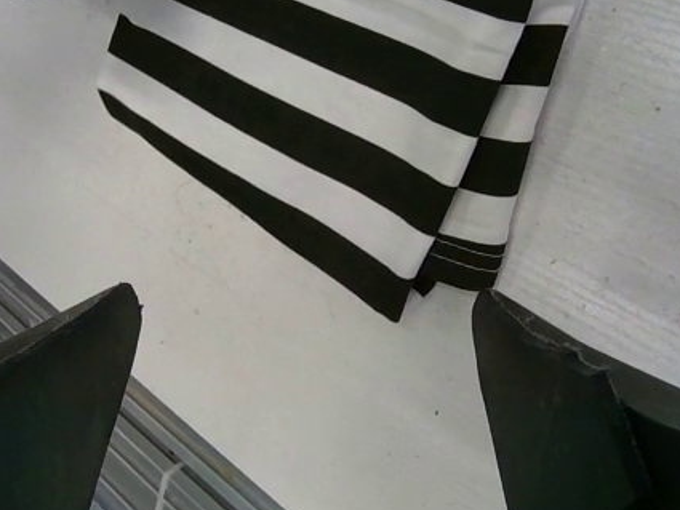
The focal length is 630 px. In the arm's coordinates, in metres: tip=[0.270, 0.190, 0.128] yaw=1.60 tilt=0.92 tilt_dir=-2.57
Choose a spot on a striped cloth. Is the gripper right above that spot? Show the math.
Striped cloth: pixel (349, 77)
Going straight down, the gripper lands at: (471, 248)
Offset right in the image ≈ -0.048 m
Offset up in the image ≈ 0.064 m
Image right, in the arm's axes = (cos(yaw), sin(yaw)) = (cos(1.60), sin(1.60)) = (-0.029, 1.000)
Image up, in the arm's axes = (-sin(yaw), cos(yaw)) = (-1.000, -0.029)
Move = offset right × image right + offset up × image up = -0.048 × (-0.029, 1.000) + 0.064 × (-1.000, -0.029) = (-0.063, -0.050) m
Target = tip + move = (0.270, 0.190) + (-0.063, -0.050) = (0.207, 0.140) m
Distance to move = √((-0.063)² + (-0.050)²) = 0.080 m
Lined up (within 0.02 m)? 0.080 ≥ 0.02, so no
